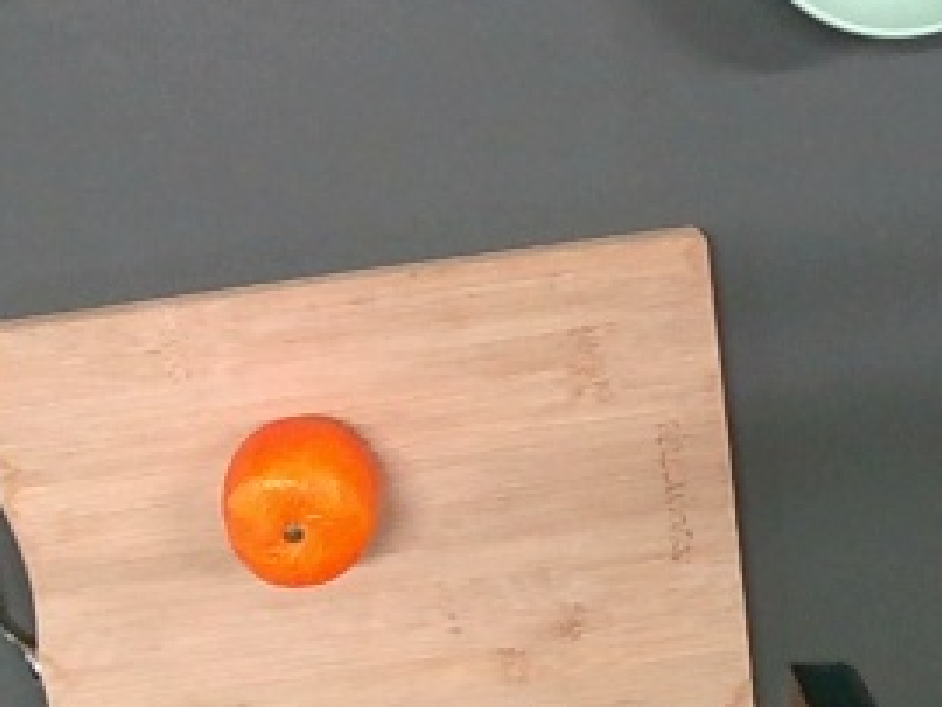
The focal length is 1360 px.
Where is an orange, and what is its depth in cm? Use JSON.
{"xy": [299, 495], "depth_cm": 55.5}
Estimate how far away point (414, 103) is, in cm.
58.6
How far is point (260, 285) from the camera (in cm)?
59.8
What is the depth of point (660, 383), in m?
0.601
